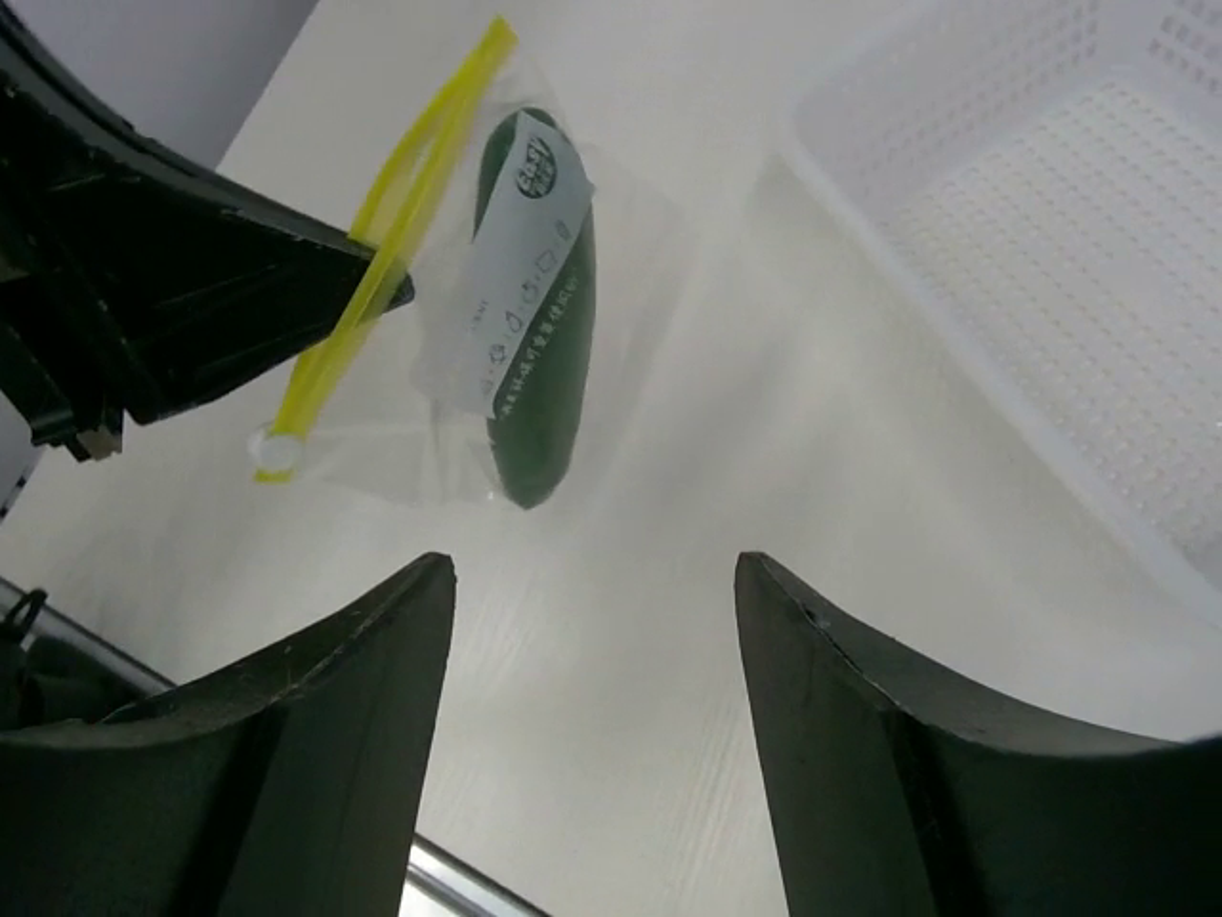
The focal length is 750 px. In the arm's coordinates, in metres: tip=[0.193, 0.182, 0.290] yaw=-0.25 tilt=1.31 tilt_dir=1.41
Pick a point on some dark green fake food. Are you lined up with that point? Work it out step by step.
Dark green fake food: pixel (531, 434)
Spot straight below the gripper: (765, 710)
Gap right in the image ≈ -0.059 m
Gap up in the image ≈ 0.085 m
Image right, in the arm's axes = (cos(yaw), sin(yaw)) = (cos(-0.25), sin(-0.25)) = (0.969, -0.247)
Image up, in the arm's axes = (-sin(yaw), cos(yaw)) = (0.247, 0.969)
Move = gap right × image right + gap up × image up = -0.059 × (0.969, -0.247) + 0.085 × (0.247, 0.969) = (-0.036, 0.097) m
Goal = tip + move = (0.193, 0.182) + (-0.036, 0.097) = (0.157, 0.279) m
Distance to move = √((-0.036)² + 0.097²) = 0.103 m
Lined up (within 0.02 m)? 0.103 ≥ 0.02, so no
